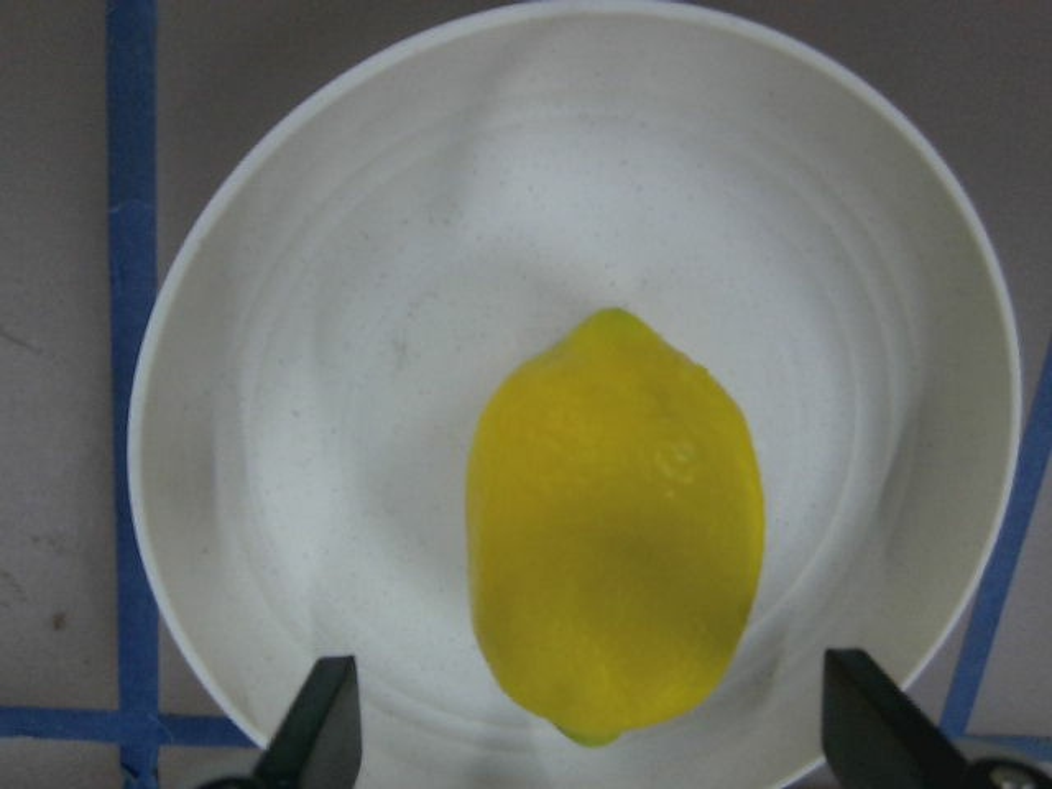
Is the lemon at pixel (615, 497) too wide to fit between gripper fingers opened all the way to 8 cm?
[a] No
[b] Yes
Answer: [a] No
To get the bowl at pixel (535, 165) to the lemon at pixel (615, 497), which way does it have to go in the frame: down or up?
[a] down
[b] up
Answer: [a] down
